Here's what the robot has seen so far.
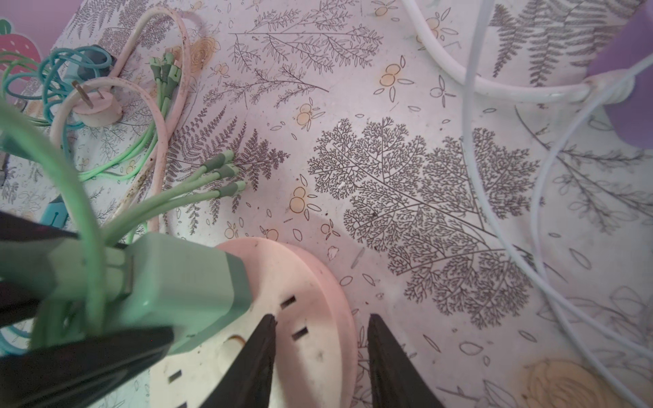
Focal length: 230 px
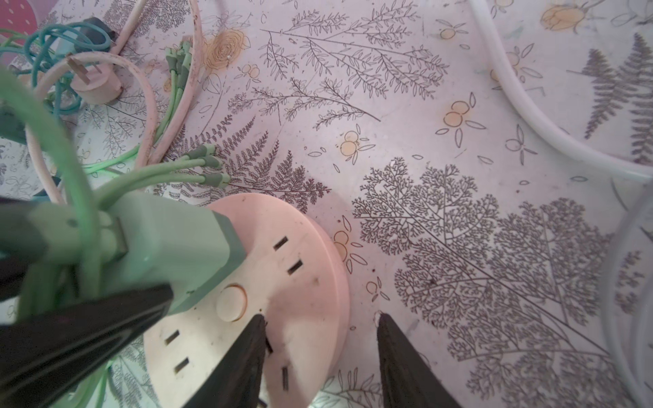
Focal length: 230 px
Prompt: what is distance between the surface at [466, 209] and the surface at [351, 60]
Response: Around 11.8 cm.

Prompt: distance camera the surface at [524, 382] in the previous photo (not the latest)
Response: Around 9.0 cm.

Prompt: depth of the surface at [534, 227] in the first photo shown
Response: Around 9.8 cm.

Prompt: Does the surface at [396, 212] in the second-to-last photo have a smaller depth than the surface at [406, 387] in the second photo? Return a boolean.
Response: False

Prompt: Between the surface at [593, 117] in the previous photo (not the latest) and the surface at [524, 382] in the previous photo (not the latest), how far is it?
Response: Around 11.4 cm.

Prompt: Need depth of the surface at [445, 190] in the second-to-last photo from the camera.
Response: Around 11.9 cm.

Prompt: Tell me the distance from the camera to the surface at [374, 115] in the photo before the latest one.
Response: Around 14.5 cm.

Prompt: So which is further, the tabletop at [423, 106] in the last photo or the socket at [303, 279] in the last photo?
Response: The tabletop.

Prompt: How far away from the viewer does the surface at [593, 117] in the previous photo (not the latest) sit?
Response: Around 10.7 cm.

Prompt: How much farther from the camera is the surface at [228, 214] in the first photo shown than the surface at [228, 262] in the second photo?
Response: 6.6 cm.

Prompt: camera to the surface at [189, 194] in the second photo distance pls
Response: Around 16.9 cm.

